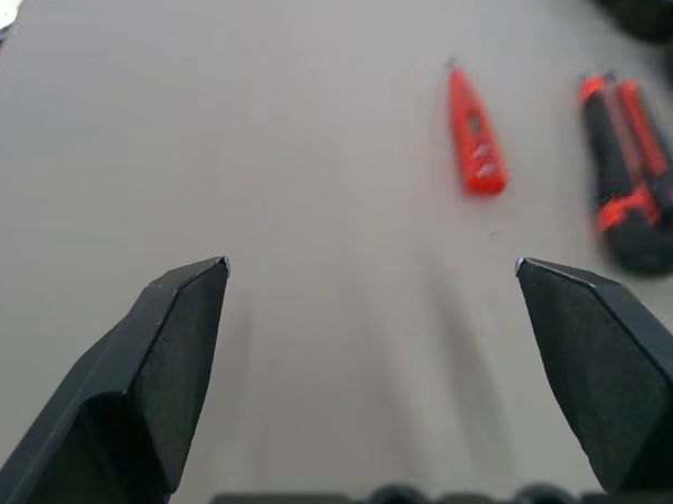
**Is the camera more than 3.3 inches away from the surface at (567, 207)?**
Yes.

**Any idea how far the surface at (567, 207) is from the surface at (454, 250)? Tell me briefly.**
Approximately 2.1 inches.

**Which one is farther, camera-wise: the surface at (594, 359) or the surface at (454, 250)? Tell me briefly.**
The surface at (454, 250) is the farther one.

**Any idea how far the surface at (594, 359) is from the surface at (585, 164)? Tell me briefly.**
5.7 inches or so.

